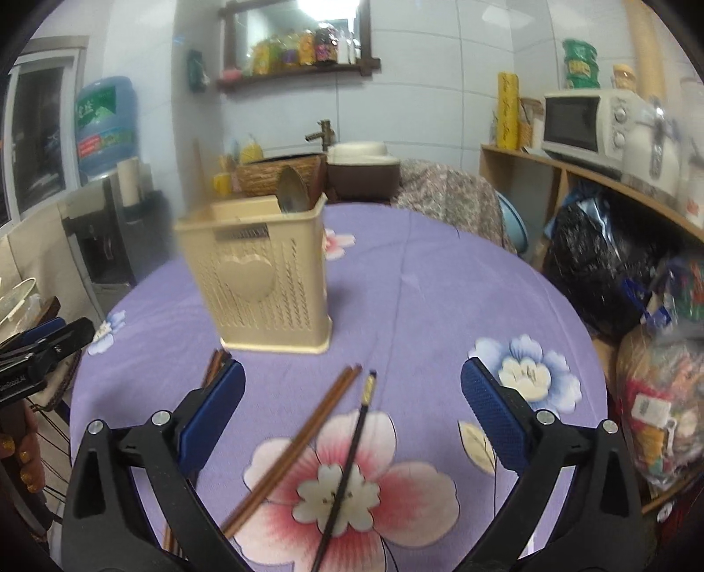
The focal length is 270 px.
The surface at column 318, row 126 or the surface at column 291, row 206: which one is nearer the camera?
[a] the surface at column 318, row 126
[b] the surface at column 291, row 206
Answer: [b]
Straight-line distance, the surface at column 291, row 206 to the surface at column 263, row 286?
[a] 83 millimeters
[b] 144 millimeters
Answer: [a]
The surface at column 350, row 339 is it farther from camera than the surface at column 513, row 130?
[a] Yes
[b] No
Answer: [b]
